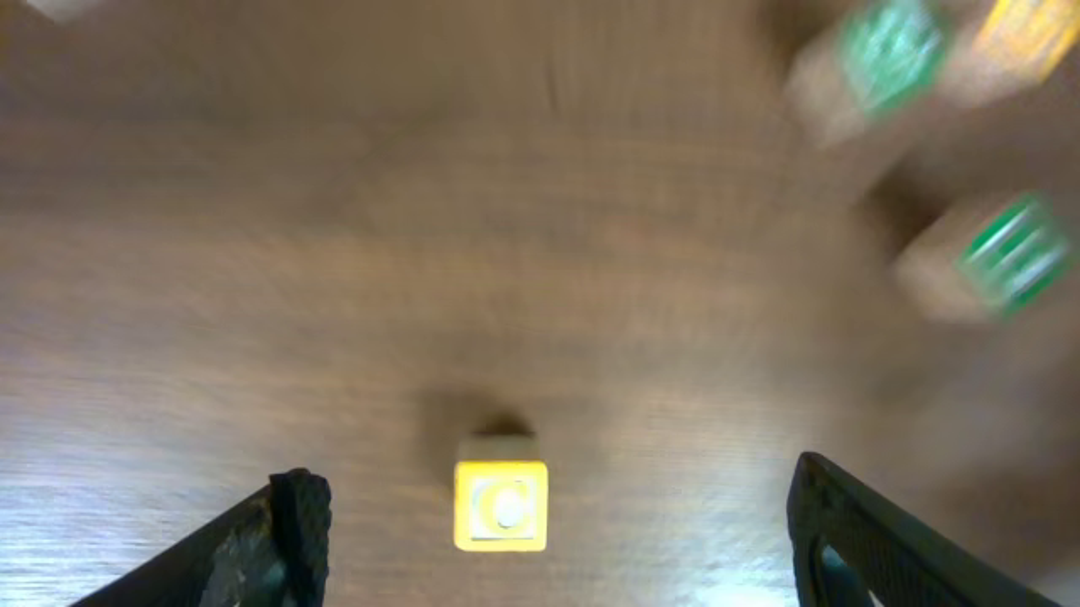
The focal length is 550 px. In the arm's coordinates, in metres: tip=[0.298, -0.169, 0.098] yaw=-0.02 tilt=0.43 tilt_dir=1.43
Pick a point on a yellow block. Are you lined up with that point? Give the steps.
Yellow block: at (500, 488)
Spot straight below the gripper: (521, 386)
Offset right in the image ≈ -0.007 m
Offset up in the image ≈ -0.027 m
Image right, in the arm's axes = (cos(yaw), sin(yaw)) = (cos(-0.02), sin(-0.02)) = (1.000, -0.020)
Image up, in the arm's axes = (-sin(yaw), cos(yaw)) = (0.020, 1.000)
Move = offset right · image right + offset up · image up = -0.007 · (1.000, -0.020) + (-0.027) · (0.020, 1.000) = (-0.008, -0.027) m
Target = tip + move = (0.298, -0.169) + (-0.008, -0.027) = (0.290, -0.196) m
Length of the move = √((-0.008)² + (-0.027)²) = 0.028 m
Lined up (within 0.02 m)? 0.028 ≥ 0.02, so no
